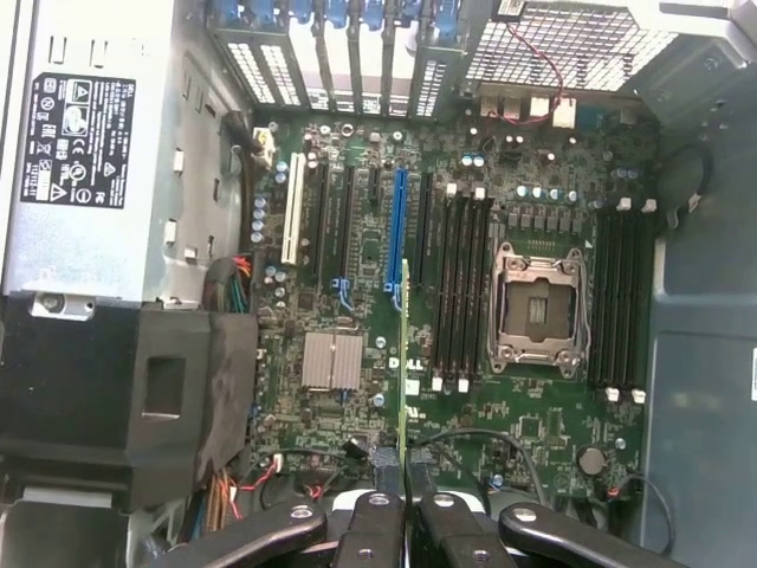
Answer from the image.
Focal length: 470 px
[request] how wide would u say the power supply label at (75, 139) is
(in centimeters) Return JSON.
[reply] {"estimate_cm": 4.9}
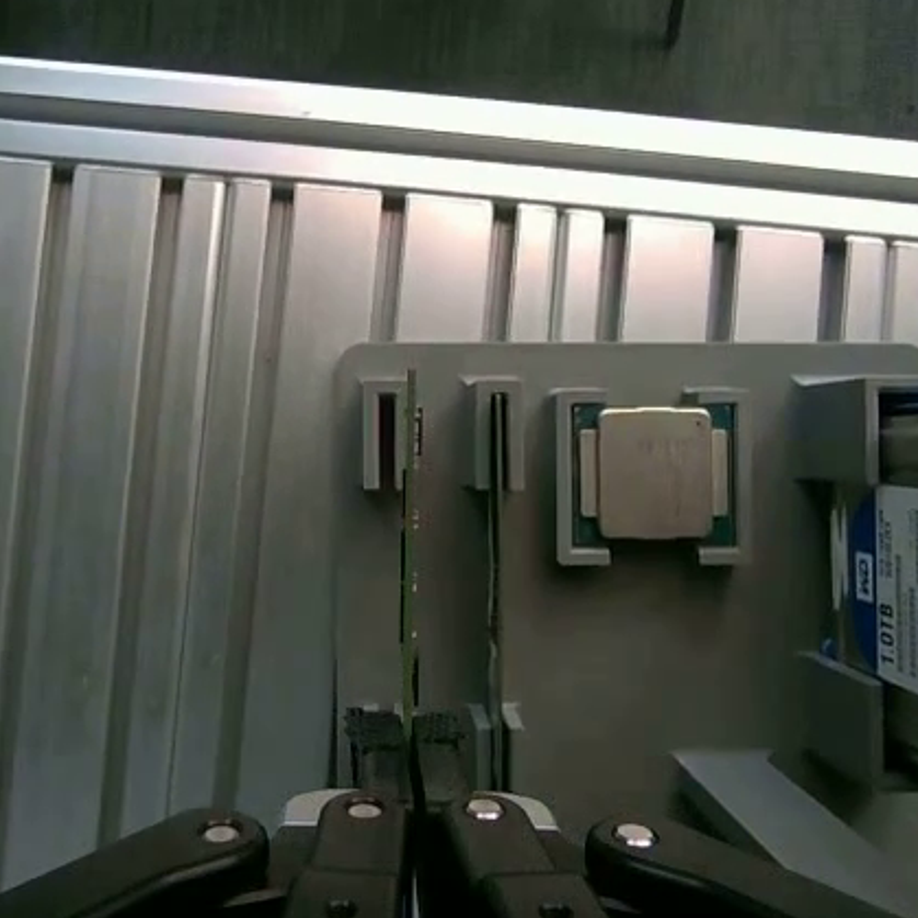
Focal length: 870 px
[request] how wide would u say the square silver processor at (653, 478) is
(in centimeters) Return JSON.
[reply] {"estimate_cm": 3.7}
